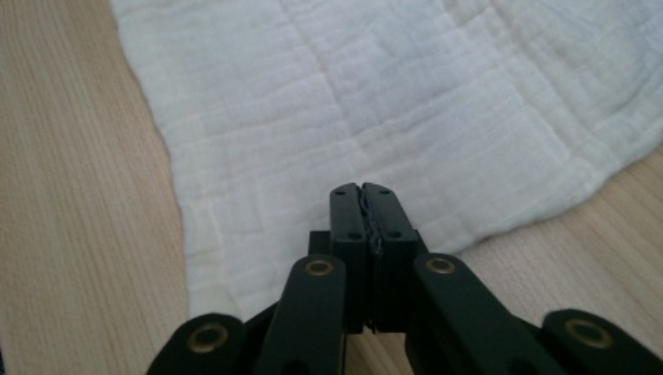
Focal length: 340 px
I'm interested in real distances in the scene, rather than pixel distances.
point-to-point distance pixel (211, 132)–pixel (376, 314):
9.1 cm
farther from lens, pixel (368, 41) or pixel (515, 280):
pixel (368, 41)
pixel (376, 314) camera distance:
7.4 cm
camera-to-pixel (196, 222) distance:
11.6 cm
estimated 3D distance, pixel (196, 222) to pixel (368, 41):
9.8 cm
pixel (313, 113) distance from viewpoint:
13.0 cm
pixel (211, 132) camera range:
12.8 cm
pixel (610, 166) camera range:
12.0 cm
